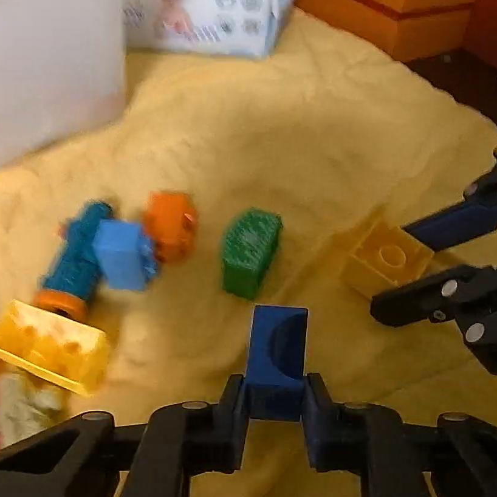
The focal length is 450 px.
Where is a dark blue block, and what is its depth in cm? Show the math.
Position in the image: (278, 362)
Endpoints: (272, 420), (278, 306)
Size in the image = √((278 - 272)² + (420 - 306)²) = 114 px
True size ≈ 3.8 cm
Distance = focal length × true size / size in the image = 450 × 3.8 / 114 = 15.0 cm
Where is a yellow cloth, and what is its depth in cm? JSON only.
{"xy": [336, 143], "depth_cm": 26.9}
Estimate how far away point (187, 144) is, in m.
0.259
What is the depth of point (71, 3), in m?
0.189
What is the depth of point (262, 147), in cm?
26.2
